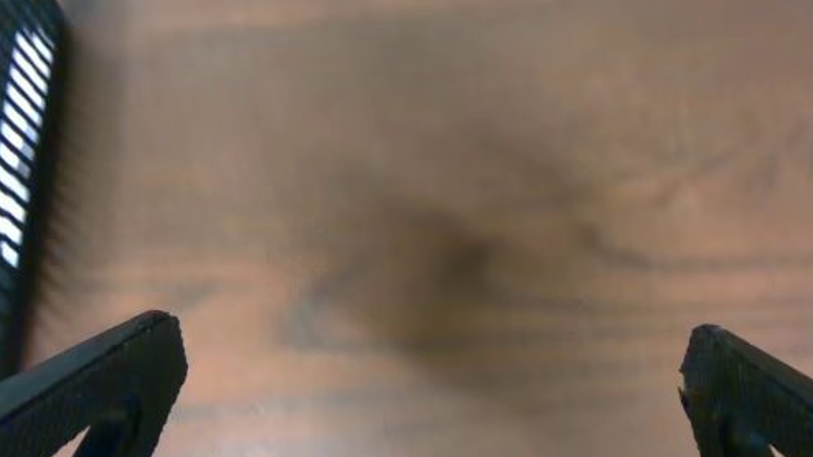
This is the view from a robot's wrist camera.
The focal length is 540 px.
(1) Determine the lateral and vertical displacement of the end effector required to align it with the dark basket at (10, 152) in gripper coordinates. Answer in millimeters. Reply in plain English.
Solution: In the tool frame, pointing the fingers straight at the dark basket at (10, 152) calls for a shift of 225 millimetres to the left and 41 millimetres down.
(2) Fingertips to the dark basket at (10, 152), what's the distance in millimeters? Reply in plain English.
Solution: The gap between the jaw tips and the dark basket is about 296 millimetres.
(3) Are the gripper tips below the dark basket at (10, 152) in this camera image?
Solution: Yes.
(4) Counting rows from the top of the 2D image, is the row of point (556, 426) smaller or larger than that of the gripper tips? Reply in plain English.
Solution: The row number is larger for point (556, 426).
